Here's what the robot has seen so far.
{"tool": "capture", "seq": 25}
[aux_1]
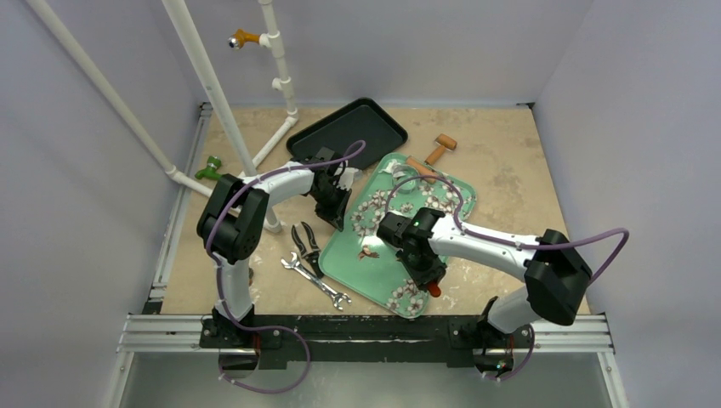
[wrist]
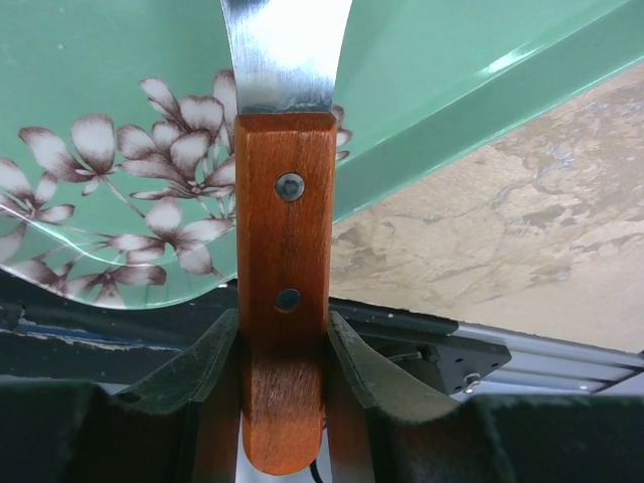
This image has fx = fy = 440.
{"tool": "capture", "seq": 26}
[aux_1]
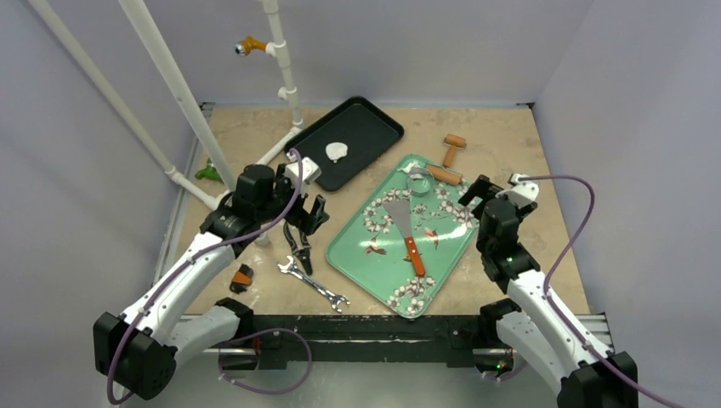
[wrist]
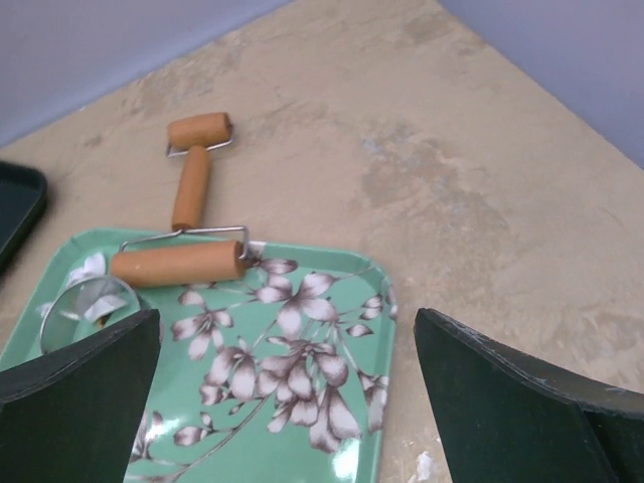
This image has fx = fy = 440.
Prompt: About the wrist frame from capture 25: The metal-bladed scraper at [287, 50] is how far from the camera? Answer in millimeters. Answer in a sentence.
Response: I'd say 90 mm.

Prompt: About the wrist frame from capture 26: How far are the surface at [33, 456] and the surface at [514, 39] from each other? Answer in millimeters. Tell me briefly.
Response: Looks like 473 mm.

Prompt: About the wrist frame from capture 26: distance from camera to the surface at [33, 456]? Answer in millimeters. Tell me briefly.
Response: Estimated at 72 mm.

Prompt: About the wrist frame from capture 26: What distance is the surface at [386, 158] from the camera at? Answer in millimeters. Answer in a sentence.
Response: I'd estimate 386 mm.

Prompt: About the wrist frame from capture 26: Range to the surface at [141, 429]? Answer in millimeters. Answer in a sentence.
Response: I'd say 301 mm.

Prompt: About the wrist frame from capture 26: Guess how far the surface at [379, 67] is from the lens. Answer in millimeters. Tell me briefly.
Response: Depth: 444 mm.

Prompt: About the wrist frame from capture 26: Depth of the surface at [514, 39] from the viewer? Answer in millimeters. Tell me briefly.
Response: 419 mm or so.

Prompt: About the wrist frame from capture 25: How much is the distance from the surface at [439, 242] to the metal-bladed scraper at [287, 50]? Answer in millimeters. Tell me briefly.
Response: Best guess: 164 mm.

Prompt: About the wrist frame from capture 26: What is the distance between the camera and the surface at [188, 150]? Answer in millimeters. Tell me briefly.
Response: Estimated at 432 mm.

